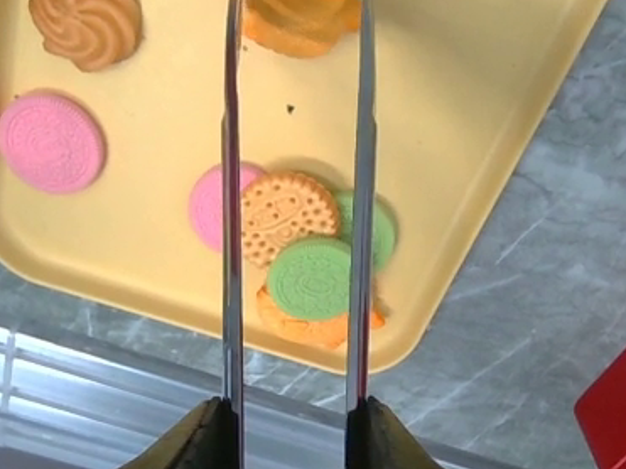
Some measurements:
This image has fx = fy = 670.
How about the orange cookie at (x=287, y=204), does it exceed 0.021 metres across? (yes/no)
Yes

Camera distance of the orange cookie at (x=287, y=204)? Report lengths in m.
About 0.286 metres

